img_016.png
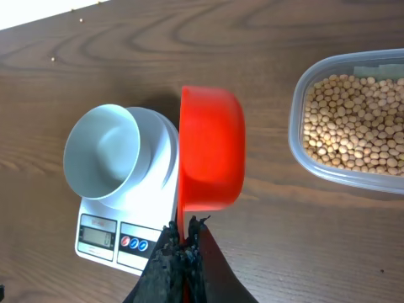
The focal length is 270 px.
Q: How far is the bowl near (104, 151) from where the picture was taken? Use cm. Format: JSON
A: {"result_cm": 37.6}
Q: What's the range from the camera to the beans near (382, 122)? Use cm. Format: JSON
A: {"result_cm": 25.7}
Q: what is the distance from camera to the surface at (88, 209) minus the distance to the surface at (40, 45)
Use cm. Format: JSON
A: {"result_cm": -18.3}
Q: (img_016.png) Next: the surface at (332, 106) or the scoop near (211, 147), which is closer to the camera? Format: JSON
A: {"result": "scoop near (211, 147)"}
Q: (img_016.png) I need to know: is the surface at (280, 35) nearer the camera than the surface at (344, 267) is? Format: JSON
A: {"result": false}
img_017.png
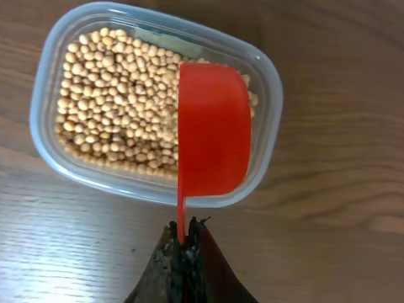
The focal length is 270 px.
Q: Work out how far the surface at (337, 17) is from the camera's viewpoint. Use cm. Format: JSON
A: {"result_cm": 27.9}
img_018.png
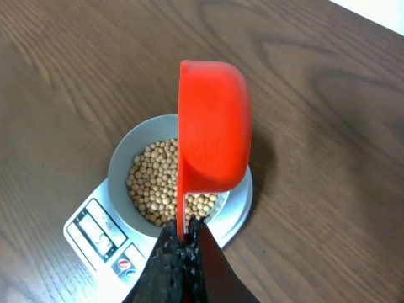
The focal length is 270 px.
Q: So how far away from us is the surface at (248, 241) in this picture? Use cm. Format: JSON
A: {"result_cm": 30.6}
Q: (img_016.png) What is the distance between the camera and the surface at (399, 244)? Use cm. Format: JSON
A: {"result_cm": 27.2}
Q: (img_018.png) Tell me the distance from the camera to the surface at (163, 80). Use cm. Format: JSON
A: {"result_cm": 38.2}
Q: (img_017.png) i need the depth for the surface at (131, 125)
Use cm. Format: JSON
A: {"result_cm": 19.4}
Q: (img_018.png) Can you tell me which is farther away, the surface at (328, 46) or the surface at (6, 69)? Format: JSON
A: {"result": "surface at (6, 69)"}
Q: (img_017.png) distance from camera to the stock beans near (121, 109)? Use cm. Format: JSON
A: {"result_cm": 18.9}
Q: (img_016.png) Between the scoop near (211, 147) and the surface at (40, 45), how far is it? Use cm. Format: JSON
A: {"result_cm": 64.1}
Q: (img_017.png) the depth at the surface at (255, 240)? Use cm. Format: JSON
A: {"result_cm": 28.2}
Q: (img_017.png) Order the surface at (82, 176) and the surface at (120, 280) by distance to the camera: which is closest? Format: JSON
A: {"result": "surface at (82, 176)"}
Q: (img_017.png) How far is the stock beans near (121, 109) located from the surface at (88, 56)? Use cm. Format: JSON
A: {"result_cm": 4.1}
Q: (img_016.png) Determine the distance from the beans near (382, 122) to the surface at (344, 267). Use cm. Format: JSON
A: {"result_cm": 14.4}
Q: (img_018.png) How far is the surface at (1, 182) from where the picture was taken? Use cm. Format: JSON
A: {"result_cm": 36.8}
